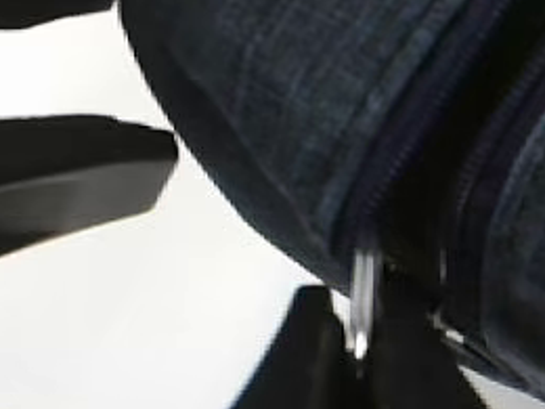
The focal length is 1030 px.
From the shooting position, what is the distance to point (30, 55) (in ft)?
1.50

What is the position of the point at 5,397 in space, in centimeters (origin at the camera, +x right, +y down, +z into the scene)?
(-9.9, 7.2, 40.2)

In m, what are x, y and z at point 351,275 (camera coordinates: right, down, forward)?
(0.009, 0.008, 0.114)

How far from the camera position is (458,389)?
0.09 metres

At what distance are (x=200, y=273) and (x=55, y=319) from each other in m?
0.07

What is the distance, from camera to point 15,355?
0.41 meters

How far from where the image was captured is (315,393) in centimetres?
9.3

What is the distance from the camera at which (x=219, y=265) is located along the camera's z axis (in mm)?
367

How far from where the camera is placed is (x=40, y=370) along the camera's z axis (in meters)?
0.40

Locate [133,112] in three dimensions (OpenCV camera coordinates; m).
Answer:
(-0.055, -0.037, 0.411)

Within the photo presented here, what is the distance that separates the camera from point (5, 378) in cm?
40.5

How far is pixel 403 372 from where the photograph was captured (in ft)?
0.31

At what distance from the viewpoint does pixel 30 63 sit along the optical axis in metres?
0.45

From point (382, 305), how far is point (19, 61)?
0.38 meters
